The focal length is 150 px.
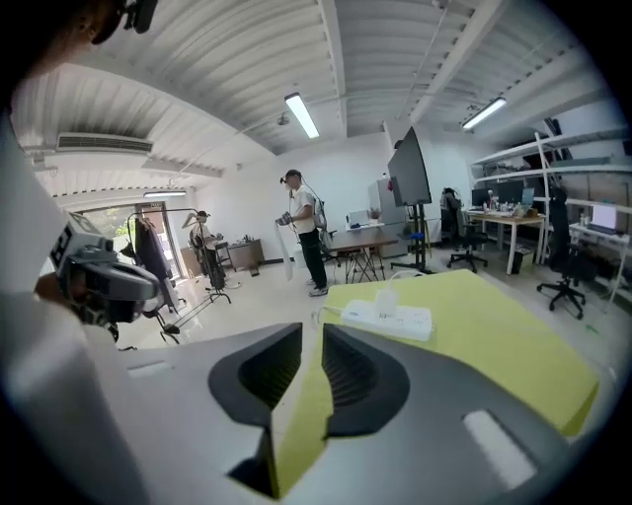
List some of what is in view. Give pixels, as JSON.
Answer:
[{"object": "green cloth", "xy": [494, 336]}]

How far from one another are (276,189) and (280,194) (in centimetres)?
16.3

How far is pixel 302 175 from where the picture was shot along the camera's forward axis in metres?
3.19

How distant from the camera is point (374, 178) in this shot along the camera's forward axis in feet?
9.44

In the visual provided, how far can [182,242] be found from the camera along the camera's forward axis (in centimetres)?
374.4

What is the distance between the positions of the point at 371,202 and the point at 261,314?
2.83m

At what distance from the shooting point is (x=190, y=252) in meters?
3.80

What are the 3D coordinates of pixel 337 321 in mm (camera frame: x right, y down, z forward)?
(63, 199, 393)

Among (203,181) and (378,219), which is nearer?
(378,219)

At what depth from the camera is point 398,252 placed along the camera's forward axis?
2.70 metres

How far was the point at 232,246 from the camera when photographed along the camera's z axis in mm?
3614

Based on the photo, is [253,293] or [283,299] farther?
[253,293]

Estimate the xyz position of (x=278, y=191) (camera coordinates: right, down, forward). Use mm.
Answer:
(-865, -1412, 3403)

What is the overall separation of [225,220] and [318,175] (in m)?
2.88

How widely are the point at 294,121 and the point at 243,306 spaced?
127.95 inches

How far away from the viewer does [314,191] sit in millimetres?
3232

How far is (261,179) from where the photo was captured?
341.5 cm

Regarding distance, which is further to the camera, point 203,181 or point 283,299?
point 203,181
